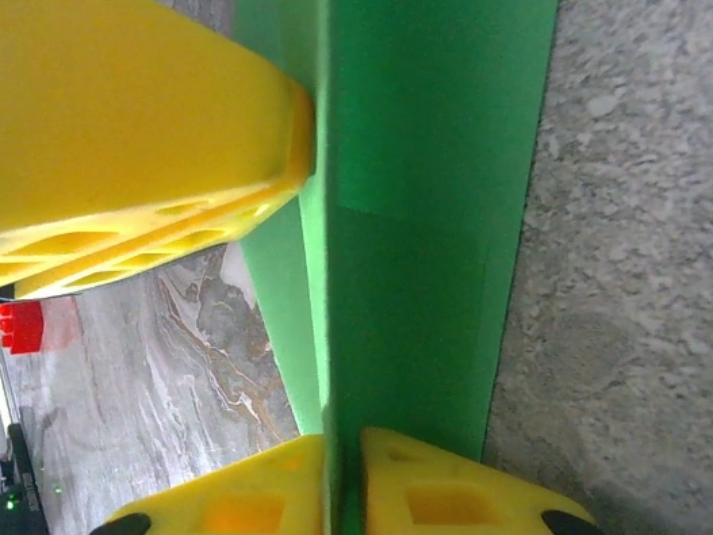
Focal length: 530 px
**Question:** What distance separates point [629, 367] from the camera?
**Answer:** around 0.067 meters

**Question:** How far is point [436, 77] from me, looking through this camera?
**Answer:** around 0.085 meters

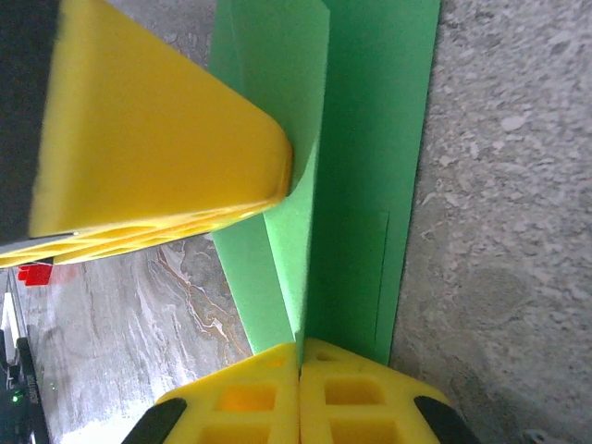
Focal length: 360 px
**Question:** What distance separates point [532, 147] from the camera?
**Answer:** around 0.064 meters

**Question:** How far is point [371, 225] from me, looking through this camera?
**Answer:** around 0.085 meters

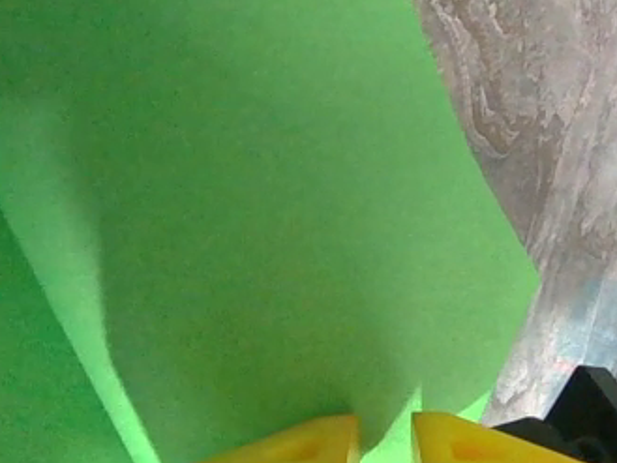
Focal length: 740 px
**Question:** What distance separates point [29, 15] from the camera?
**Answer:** around 0.061 meters

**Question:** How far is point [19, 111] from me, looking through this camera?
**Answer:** around 0.065 meters

